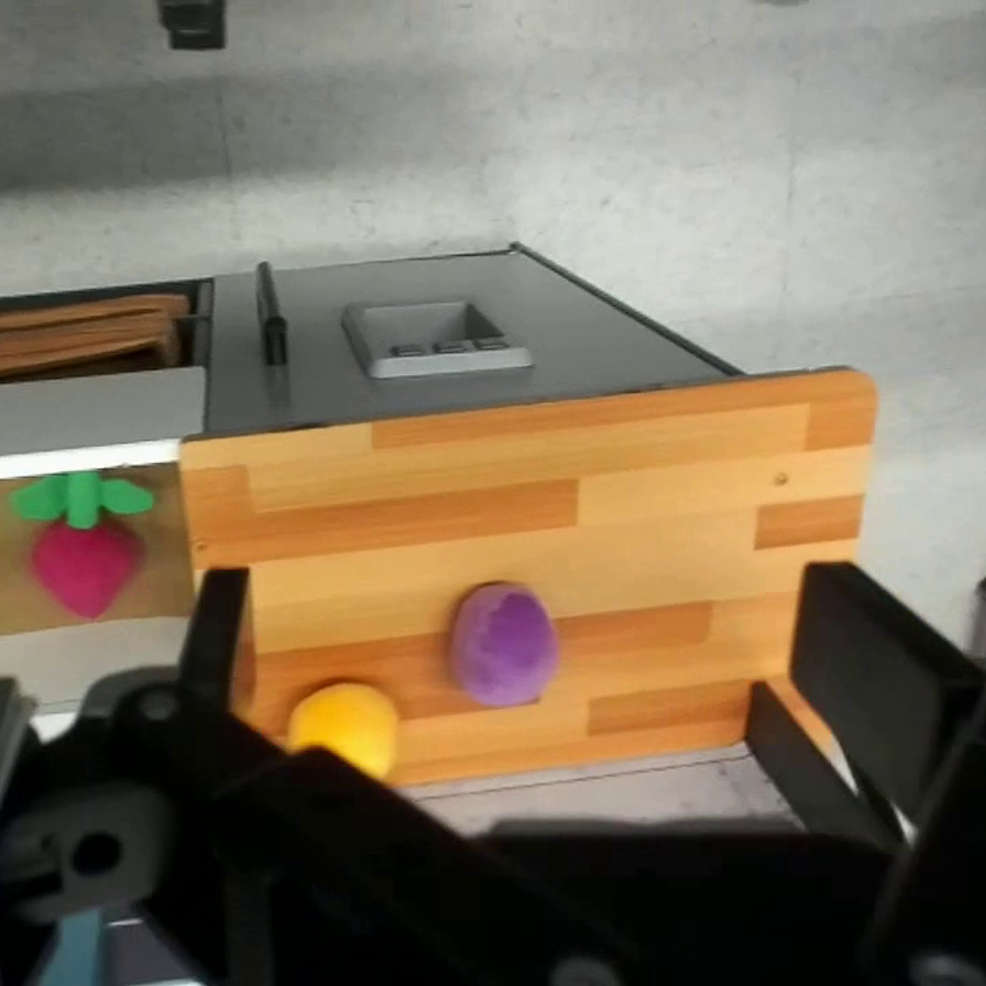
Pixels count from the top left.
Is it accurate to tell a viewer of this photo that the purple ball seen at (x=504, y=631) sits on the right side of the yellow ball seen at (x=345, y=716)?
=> yes
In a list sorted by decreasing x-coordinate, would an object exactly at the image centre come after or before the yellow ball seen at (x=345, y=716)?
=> before
